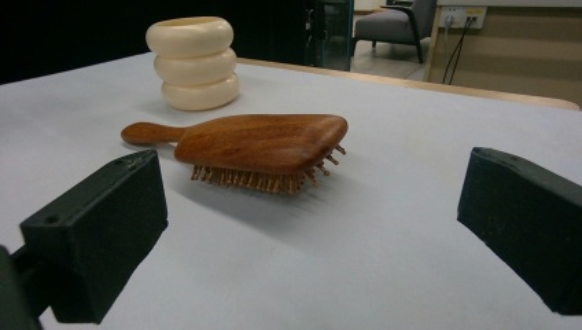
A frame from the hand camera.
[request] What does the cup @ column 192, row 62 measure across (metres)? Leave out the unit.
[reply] 0.097
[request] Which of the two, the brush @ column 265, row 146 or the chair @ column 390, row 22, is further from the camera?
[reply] chair
